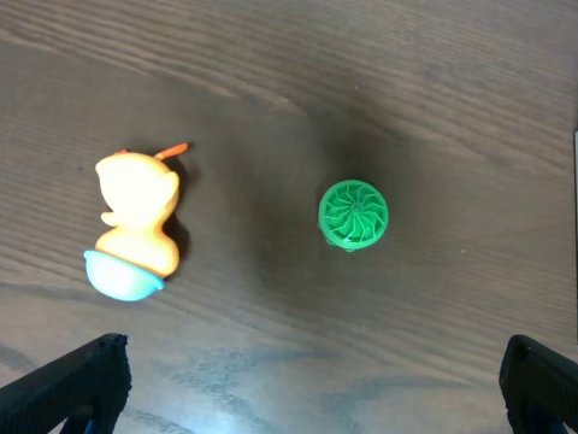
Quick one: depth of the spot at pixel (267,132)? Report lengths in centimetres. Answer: The spot at pixel (267,132) sits about 33 centimetres away.
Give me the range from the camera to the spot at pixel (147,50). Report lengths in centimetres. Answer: About 34 centimetres from the camera.
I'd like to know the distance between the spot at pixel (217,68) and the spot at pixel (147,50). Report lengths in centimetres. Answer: It's about 6 centimetres.
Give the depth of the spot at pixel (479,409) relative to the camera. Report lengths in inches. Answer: The spot at pixel (479,409) sits about 11 inches away.
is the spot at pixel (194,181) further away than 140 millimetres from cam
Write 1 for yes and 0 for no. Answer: 1
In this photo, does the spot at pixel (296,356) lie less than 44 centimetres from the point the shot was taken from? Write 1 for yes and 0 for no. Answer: 1
